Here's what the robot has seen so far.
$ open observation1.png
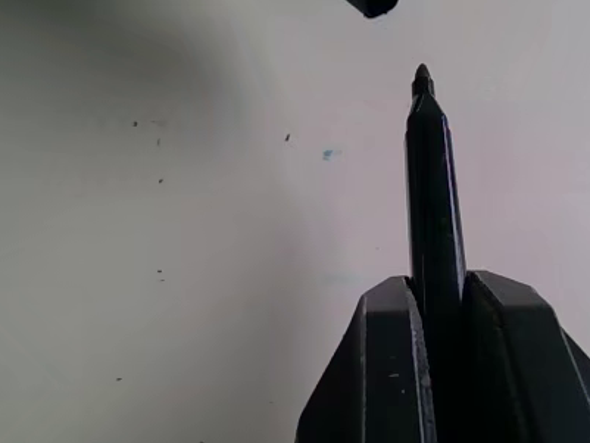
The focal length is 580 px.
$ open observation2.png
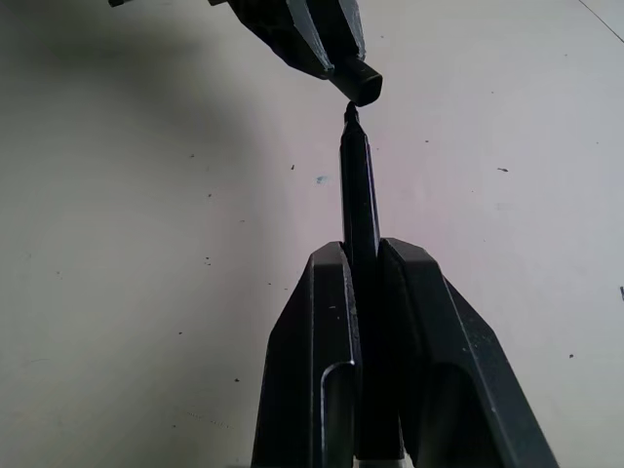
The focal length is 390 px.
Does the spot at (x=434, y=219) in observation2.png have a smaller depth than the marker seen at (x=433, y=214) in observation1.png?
No.
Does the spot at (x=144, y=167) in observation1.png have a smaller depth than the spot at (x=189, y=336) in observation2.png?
No.
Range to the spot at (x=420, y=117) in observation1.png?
105 mm.
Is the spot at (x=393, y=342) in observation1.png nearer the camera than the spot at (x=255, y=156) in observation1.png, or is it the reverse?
The spot at (x=393, y=342) in observation1.png.
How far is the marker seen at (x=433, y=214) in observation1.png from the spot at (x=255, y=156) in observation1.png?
75 mm.
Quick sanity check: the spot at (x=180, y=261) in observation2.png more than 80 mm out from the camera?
Yes.
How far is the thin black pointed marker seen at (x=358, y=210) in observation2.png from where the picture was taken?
93 mm.
